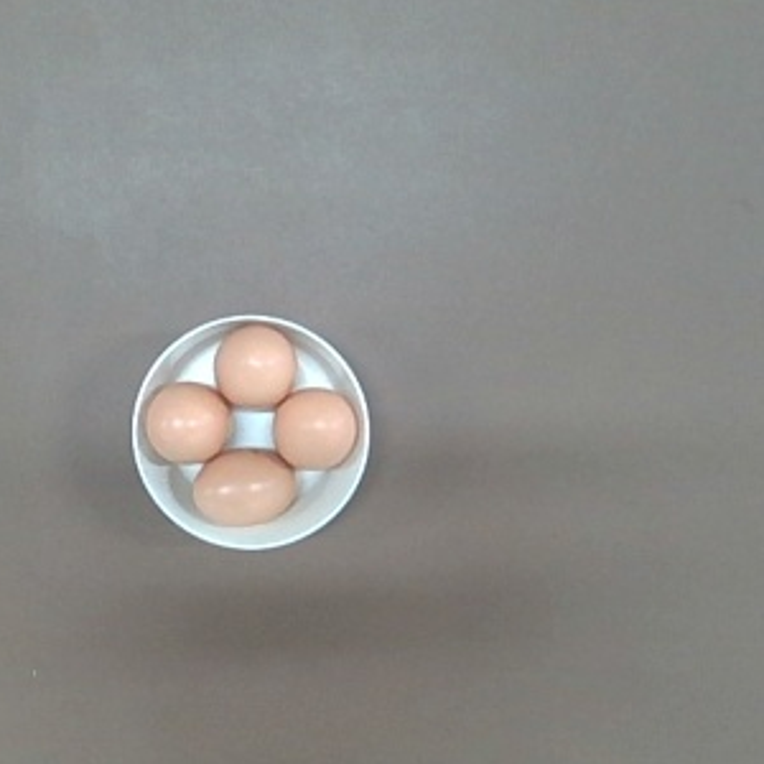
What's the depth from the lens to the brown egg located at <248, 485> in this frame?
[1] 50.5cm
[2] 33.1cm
1
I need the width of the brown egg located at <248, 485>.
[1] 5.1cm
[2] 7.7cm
1
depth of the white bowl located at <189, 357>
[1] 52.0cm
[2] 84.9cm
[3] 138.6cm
1
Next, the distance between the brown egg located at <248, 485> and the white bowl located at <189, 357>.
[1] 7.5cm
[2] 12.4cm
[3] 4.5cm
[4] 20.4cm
1
